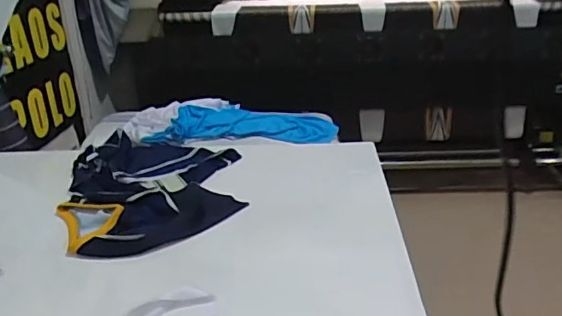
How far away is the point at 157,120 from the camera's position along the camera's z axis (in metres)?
1.72

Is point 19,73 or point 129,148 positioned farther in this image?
point 19,73

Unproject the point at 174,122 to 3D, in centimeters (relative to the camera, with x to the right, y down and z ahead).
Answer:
(-33.8, -11.5, 167.8)

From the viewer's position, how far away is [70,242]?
42.27 inches

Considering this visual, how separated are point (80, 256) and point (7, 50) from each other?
1725 mm

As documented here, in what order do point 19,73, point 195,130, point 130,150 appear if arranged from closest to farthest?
1. point 130,150
2. point 195,130
3. point 19,73

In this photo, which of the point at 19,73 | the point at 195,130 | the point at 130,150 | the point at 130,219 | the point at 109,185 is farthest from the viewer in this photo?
the point at 19,73

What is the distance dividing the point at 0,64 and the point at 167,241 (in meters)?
1.71

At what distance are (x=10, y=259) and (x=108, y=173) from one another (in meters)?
0.34

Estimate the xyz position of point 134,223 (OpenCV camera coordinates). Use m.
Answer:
(-0.306, 0.137, 1.119)

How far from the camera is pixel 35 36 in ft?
8.52

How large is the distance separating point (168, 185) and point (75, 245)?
0.898 feet

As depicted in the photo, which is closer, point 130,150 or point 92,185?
point 92,185

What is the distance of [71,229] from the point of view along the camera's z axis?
113.8 centimetres

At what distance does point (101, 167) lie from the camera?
4.598 ft

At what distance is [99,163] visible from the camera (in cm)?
141.7

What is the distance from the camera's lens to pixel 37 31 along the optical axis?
261.4cm

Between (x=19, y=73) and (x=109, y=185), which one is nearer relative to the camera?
(x=109, y=185)

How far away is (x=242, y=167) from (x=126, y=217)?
0.37 meters

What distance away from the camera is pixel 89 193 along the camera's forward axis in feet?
4.11

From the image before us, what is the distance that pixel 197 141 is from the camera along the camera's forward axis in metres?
1.65

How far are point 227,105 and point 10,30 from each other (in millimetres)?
1215

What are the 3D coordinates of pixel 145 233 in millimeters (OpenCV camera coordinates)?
(-277, 154, 1097)
